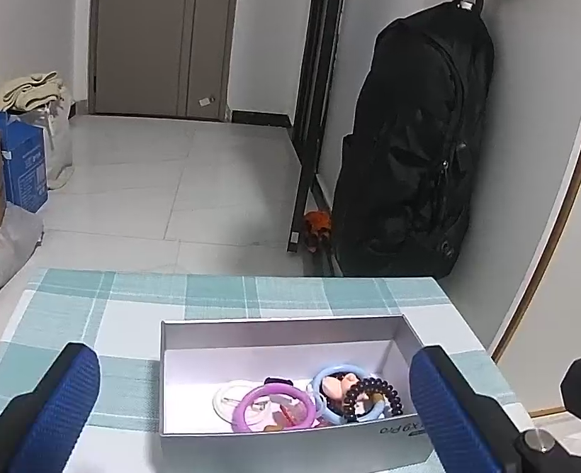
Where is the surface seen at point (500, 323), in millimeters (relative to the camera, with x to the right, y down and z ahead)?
(288, 117, 539)

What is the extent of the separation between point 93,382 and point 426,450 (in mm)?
239

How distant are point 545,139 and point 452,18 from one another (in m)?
0.22

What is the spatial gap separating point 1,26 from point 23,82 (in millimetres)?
321

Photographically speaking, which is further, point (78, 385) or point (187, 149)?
point (187, 149)

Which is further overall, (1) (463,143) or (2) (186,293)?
(1) (463,143)

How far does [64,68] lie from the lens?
6.676ft

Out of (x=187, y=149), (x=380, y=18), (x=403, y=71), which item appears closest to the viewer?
(x=403, y=71)

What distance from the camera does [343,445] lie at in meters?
0.23

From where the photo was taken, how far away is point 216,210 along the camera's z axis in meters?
1.50

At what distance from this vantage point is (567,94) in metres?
0.42

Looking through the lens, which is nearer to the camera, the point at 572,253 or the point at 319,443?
the point at 319,443

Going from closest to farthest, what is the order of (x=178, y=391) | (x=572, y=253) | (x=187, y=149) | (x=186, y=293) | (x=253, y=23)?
(x=178, y=391) < (x=186, y=293) < (x=572, y=253) < (x=187, y=149) < (x=253, y=23)

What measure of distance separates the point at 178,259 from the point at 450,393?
46.26 inches

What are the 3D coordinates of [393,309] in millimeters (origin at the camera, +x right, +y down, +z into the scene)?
(105, 73, 429)

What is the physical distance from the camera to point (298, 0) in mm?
2216

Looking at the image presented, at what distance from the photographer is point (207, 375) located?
0.30 m

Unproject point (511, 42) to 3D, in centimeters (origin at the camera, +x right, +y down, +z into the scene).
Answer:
(31.3, -26.5, 50.8)

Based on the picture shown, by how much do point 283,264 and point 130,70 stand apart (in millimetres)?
1730

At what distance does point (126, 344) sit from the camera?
330 millimetres

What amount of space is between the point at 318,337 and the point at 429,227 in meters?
0.34

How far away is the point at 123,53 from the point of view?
7.353ft

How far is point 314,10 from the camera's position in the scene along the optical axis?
201.0cm
